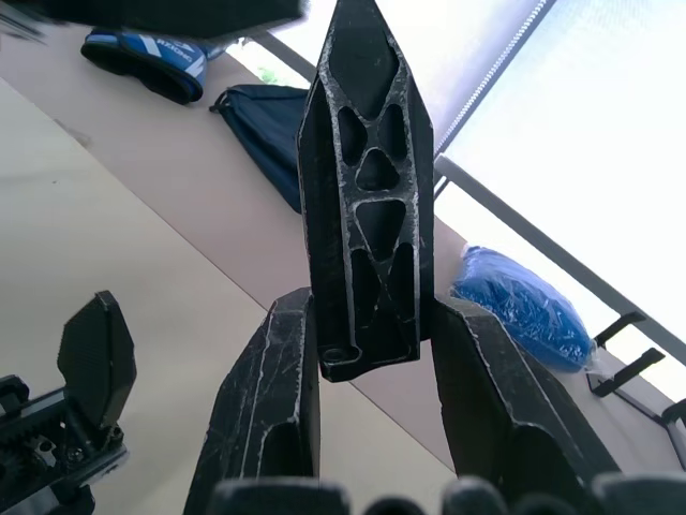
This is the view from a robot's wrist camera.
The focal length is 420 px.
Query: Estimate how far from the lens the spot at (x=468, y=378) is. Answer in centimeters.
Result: The depth is 7.2 centimeters.
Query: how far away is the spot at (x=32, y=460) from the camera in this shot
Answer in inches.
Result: About 5.7 inches.
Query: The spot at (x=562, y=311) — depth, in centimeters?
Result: It's roughly 48.9 centimeters from the lens.
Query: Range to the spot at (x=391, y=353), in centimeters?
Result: Close to 9.4 centimeters.
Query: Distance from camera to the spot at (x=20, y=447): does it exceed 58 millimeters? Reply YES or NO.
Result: YES.
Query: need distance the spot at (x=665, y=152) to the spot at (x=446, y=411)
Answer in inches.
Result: My estimate is 30.5 inches.
